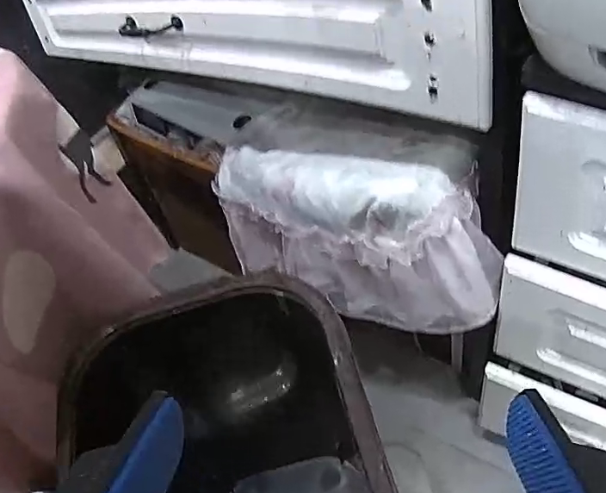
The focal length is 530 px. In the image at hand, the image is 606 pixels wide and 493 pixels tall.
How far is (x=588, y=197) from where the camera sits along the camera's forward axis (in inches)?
15.42

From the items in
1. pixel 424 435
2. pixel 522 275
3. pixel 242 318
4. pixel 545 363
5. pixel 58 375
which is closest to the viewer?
pixel 58 375

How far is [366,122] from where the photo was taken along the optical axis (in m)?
0.610

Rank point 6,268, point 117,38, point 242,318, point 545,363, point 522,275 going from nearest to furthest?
point 6,268
point 242,318
point 522,275
point 545,363
point 117,38

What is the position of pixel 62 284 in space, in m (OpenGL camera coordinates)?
(-0.171, -0.026, -0.348)

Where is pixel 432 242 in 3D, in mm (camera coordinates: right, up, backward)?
(126, 4, -506)

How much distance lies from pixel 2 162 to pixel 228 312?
19.8 cm

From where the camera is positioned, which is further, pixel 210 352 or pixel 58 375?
pixel 210 352

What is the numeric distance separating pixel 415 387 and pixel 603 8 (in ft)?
2.338

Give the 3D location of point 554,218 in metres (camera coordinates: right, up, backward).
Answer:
(0.220, 0.026, -0.428)

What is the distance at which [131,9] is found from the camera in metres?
0.580

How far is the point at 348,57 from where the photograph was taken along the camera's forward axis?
1.473 ft

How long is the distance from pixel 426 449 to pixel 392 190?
0.476 metres

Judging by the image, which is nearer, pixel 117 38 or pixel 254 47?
pixel 254 47

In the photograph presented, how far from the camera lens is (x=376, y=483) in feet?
0.865

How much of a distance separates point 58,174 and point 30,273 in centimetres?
8.8

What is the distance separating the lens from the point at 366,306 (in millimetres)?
630

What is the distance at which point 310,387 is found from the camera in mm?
447

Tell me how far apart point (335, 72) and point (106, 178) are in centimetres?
22.5

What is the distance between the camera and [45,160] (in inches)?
13.63

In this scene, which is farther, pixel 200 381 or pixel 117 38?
pixel 117 38

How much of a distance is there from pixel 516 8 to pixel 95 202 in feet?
1.191

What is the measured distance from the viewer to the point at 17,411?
0.903ft
